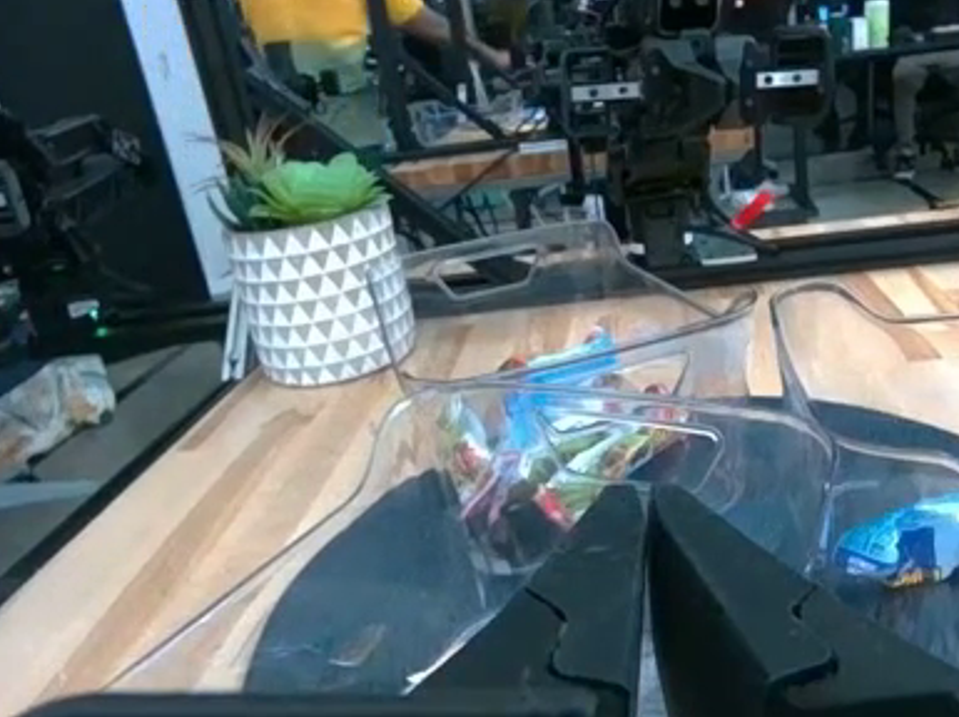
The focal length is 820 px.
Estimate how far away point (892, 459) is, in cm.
42.3
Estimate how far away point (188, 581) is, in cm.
41.5
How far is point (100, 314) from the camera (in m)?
0.813
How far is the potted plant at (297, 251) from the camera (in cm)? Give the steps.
Actual span ≈ 12.3 cm
Opposite edges: (232, 266), (392, 230)
Span in pixels = √((392 - 232)² + (266 - 230)²) = 164 px
Distance = focal length × actual span / span in pixels = 820 × 12.3 / 164 = 61.5 cm
